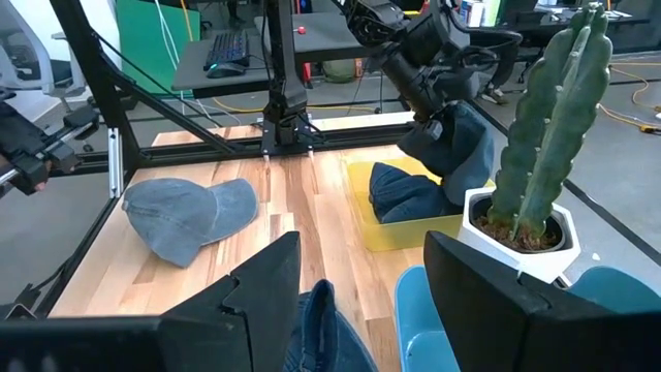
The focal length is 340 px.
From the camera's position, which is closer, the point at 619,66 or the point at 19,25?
the point at 19,25

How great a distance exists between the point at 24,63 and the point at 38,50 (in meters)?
0.20

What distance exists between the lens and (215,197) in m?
0.62

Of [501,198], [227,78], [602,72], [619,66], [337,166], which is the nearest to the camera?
[602,72]

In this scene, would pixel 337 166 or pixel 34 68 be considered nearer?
pixel 337 166

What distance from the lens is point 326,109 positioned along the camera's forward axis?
318.2cm

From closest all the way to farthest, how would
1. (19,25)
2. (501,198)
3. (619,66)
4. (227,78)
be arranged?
1. (501,198)
2. (227,78)
3. (19,25)
4. (619,66)

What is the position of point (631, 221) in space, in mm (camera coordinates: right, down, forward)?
(1647, 187, 1856)

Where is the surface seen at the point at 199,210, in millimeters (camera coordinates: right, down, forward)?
(-239, 38, 582)

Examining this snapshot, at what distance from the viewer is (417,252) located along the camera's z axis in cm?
55.7

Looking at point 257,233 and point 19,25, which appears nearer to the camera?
point 257,233

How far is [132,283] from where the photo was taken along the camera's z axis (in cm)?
52.1

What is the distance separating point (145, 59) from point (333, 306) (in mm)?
3965

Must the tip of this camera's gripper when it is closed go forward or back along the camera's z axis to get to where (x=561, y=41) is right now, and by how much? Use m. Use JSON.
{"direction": "forward", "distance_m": 0.186}

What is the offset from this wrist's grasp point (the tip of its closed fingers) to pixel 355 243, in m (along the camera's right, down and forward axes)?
(0.022, 0.077, 0.471)

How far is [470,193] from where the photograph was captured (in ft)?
1.52

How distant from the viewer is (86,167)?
814mm

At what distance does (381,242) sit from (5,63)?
3681mm

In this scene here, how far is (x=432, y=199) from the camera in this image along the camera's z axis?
0.56m

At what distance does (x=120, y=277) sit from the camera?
532 millimetres

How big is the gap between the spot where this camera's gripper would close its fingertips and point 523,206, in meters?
0.34

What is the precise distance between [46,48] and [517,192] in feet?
12.47

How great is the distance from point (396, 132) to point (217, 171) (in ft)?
1.56

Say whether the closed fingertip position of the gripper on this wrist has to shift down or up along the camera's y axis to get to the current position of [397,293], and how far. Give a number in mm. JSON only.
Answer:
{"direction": "down", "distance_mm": 94}

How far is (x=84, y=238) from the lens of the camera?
0.61 metres

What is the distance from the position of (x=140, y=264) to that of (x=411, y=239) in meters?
0.45

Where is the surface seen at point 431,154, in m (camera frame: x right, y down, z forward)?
(0.146, -0.052, 0.520)
